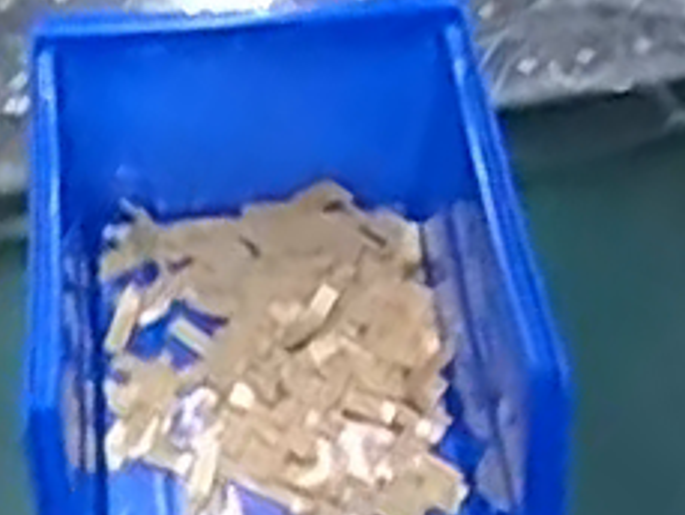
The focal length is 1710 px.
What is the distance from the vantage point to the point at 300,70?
1.387ft

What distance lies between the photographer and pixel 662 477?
0.401 meters

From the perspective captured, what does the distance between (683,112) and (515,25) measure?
52 mm

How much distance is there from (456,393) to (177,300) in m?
0.075

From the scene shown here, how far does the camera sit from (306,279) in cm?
43.9

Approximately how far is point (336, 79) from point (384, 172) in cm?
3.3

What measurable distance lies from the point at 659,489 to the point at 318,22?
13.4 cm

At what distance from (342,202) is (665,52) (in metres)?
0.096

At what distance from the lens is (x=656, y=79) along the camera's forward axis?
470mm

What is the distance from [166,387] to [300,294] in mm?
43

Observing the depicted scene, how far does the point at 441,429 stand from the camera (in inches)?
16.32

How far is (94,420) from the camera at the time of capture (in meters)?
0.410

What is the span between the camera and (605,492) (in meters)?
0.398

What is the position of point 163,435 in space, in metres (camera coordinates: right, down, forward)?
(-0.043, 0.043, 0.411)

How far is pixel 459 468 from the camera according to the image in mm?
409

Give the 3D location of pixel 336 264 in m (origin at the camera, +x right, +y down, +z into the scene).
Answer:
(-0.002, 0.002, 0.443)

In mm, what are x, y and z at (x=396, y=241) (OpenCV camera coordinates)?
(14, -4, 449)

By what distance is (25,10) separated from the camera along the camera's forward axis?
1.587 ft
